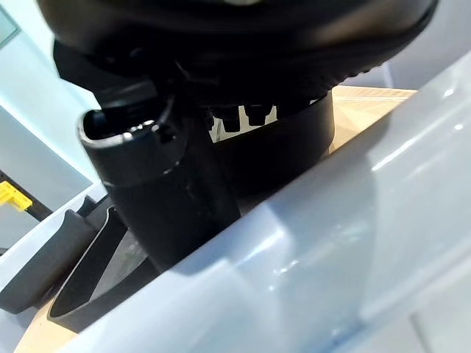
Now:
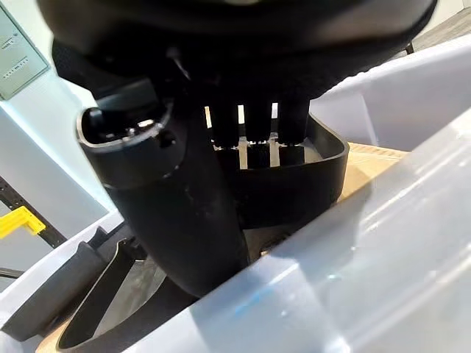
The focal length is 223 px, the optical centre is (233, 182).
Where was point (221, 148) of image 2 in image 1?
hidden
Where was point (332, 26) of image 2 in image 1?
on the gripper
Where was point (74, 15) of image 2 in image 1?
on the gripper
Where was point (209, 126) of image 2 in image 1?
hidden
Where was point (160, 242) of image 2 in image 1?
on the gripper
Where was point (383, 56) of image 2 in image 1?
on the gripper
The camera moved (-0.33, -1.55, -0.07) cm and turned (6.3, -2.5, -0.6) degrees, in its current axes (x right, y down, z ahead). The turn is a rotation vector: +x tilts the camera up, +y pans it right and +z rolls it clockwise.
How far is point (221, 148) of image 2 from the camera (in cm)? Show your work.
Match in image 1: hidden, so can't triangulate
Depth by eye ≈ 12.8 cm
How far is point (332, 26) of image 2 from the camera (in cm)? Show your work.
Match in image 1: it moves with the camera, so can't triangulate
Depth by eye ≈ 4.7 cm
